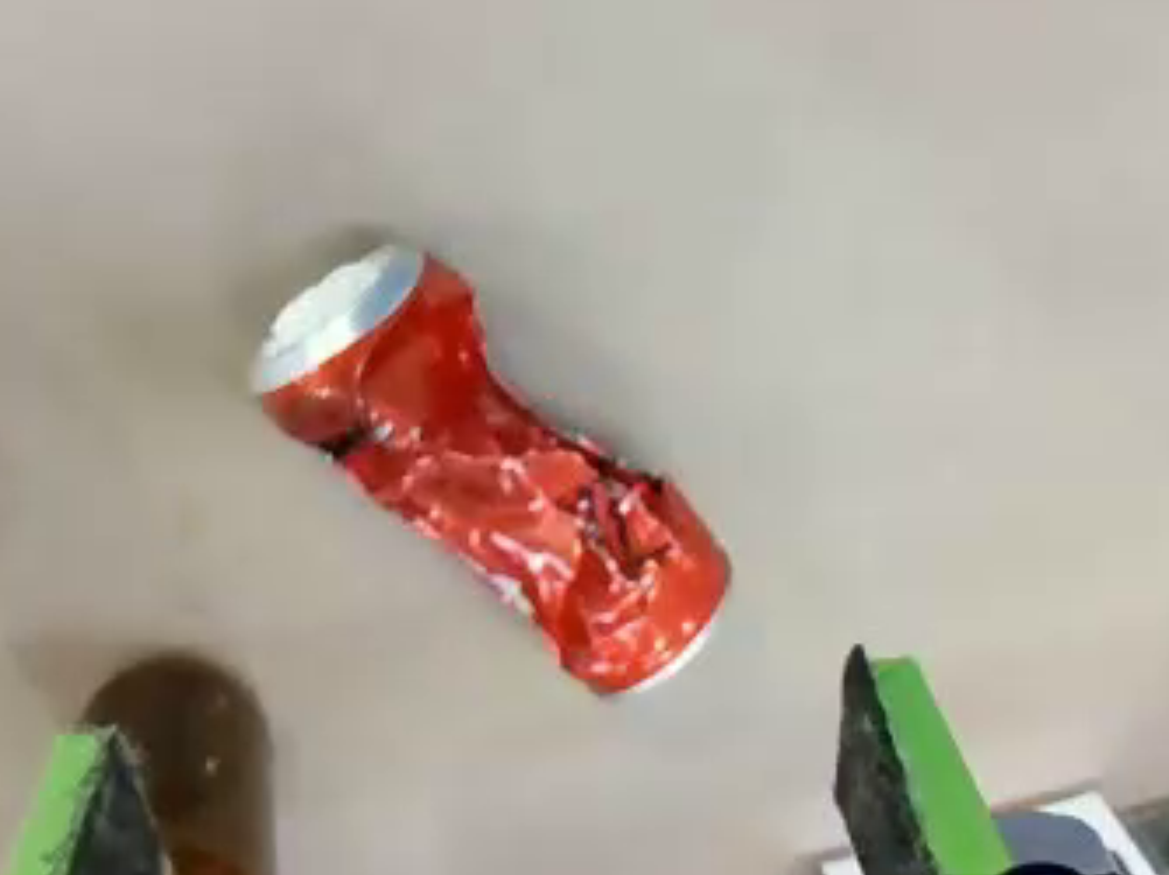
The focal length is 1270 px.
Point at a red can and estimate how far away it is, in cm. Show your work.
Pixel: (372, 369)
Opposite edges: (308, 290), (685, 661)
Size in the image = √((685 − 308)² + (661 − 290)²) = 529 px
True size ≈ 12.7 cm
Depth = focal length × true size ÷ size in the image = 1270 × 12.7 ÷ 529 = 30.5 cm
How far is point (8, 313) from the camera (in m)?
0.308
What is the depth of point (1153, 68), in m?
0.341
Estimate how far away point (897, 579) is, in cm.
36.2
